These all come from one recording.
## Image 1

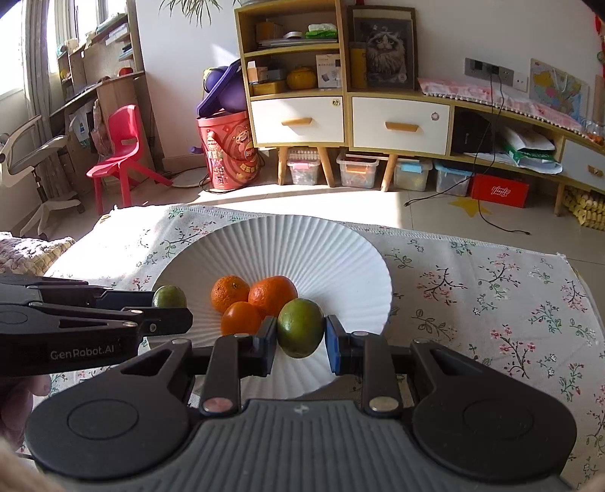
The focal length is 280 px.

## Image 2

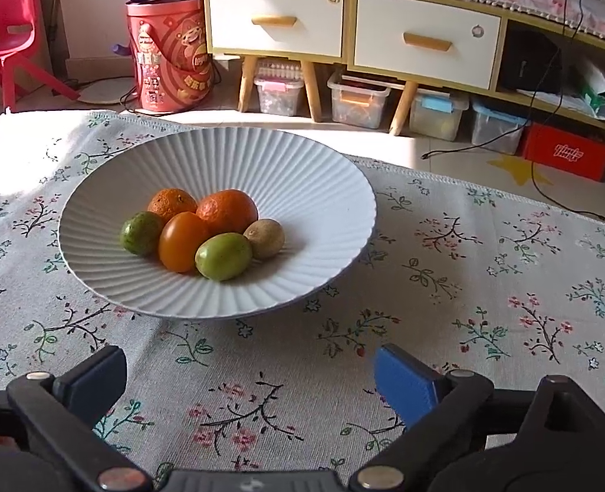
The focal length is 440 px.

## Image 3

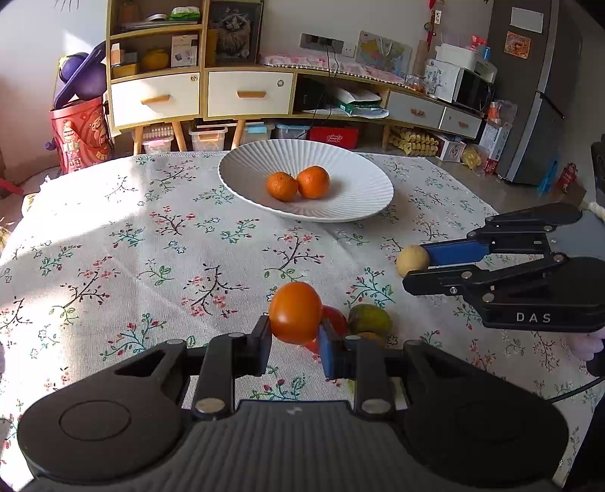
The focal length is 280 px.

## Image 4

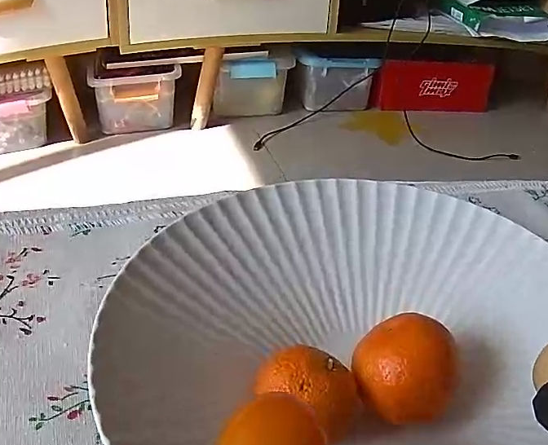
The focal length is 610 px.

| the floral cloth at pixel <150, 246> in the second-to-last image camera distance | 25 cm |
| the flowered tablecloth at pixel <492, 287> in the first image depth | 25 cm |
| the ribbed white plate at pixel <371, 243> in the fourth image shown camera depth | 28 cm |
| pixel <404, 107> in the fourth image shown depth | 129 cm |
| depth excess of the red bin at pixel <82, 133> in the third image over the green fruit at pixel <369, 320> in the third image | 60 cm |
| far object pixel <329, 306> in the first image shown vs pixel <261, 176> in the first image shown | Pixel <261, 176> in the first image shown |
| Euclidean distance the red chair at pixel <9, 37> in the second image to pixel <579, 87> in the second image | 183 cm |
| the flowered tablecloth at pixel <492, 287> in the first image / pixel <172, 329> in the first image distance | 30 cm |
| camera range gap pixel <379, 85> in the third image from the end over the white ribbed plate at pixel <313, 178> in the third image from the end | 81 cm |
